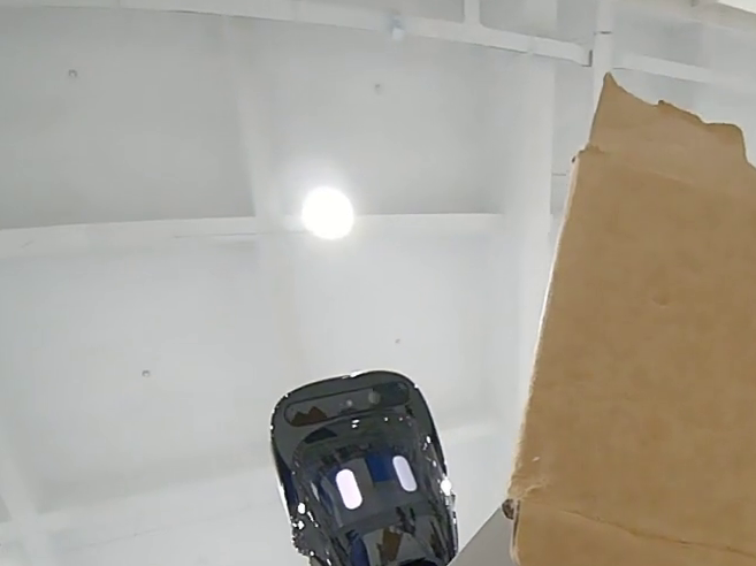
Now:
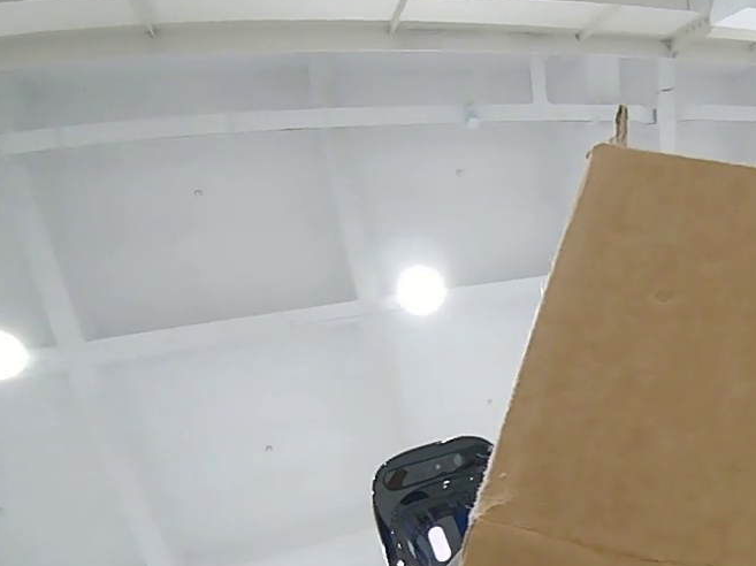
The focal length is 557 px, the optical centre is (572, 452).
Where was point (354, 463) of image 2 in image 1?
[246, 395]
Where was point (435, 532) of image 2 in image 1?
[344, 475]
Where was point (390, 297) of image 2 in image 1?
[294, 217]
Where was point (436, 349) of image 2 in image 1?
[343, 279]
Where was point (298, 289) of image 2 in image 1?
[185, 196]
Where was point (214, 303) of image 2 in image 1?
[84, 203]
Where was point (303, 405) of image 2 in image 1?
[186, 328]
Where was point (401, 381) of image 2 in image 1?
[301, 311]
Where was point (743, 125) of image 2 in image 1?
[684, 82]
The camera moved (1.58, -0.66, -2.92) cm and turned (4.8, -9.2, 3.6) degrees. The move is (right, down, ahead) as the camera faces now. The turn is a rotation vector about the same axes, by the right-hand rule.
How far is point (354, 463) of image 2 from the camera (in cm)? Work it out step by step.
In image 1: (246, 395)
Lens distortion: small
Corrected for the turn = (246, 395) rotated by (-4.8, 9.2, -3.6) degrees = (356, 461)
Parallax in x = 356 − 354 = 2 px, too small to triangulate
Estimated depth ≈ 356.8 cm
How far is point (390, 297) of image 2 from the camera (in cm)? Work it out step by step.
In image 1: (294, 217)
Lens distortion: small
Corrected for the turn = (294, 217) rotated by (-4.8, 9.2, -3.6) degrees = (393, 297)
Parallax in x = 393 − 390 = 3 px, too small to triangulate
Estimated depth ≈ 327.1 cm
